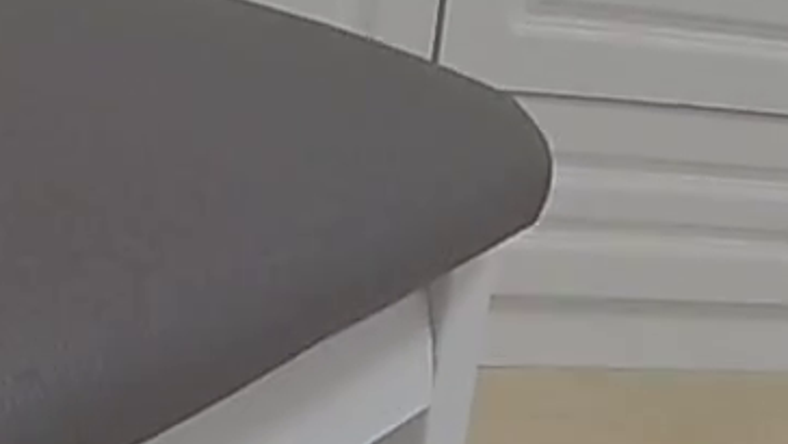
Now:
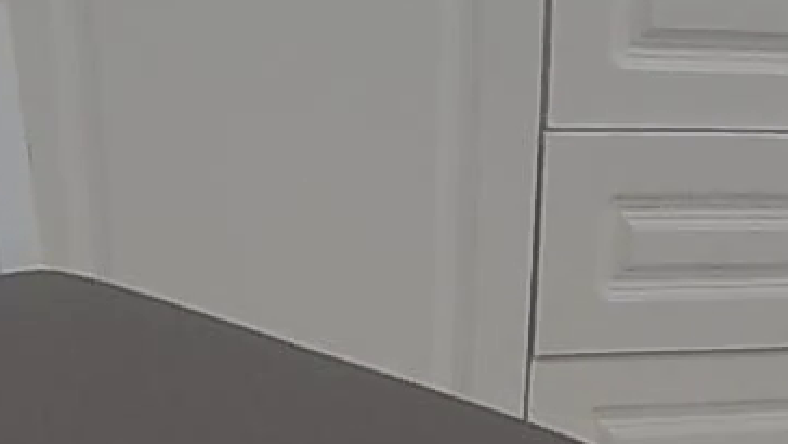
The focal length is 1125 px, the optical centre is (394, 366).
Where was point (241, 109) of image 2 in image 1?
out of view
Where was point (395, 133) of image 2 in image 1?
out of view
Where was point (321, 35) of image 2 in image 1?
out of view
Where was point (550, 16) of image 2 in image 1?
out of view
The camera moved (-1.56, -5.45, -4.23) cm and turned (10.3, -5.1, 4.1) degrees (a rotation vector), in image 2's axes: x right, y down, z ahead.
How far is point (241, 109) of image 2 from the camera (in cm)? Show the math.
Match in image 1: out of view, so can't triangulate
Estimated depth ≈ 80.0 cm
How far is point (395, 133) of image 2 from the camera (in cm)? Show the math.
Match in image 1: out of view, so can't triangulate
Estimated depth ≈ 81.7 cm
